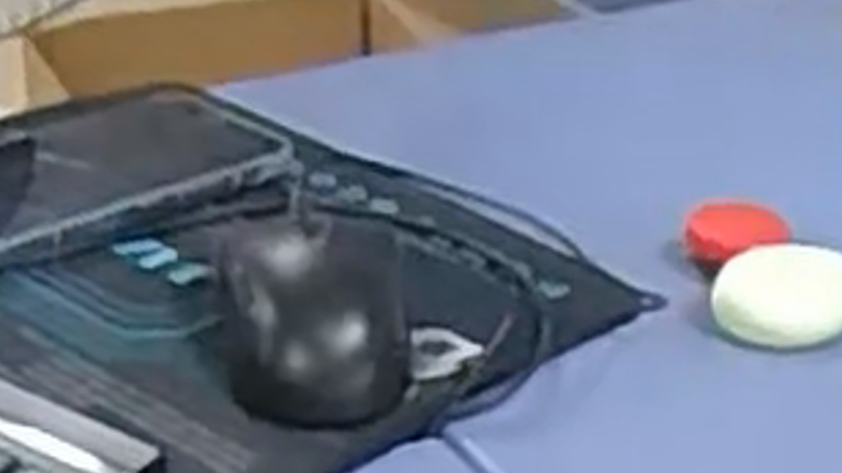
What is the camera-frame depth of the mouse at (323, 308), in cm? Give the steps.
Opposite edges: (310, 213), (310, 431)
Real size across the line of sight ≈ 6.8 cm
Size in the image = 431 - 213 = 218 px
Focal length ≈ 1950 px
Distance = focal length × real size / size in the image = 1950 × 6.8 / 218 = 60.8 cm
